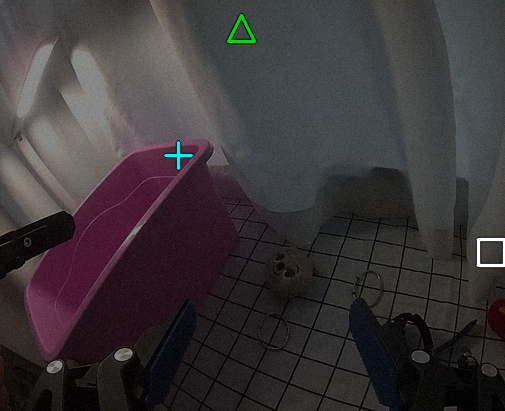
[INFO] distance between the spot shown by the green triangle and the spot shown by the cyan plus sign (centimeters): 22.9
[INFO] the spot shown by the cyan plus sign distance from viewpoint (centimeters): 39.8
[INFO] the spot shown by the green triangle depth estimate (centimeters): 22.0
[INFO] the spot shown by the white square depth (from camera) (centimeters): 17.7
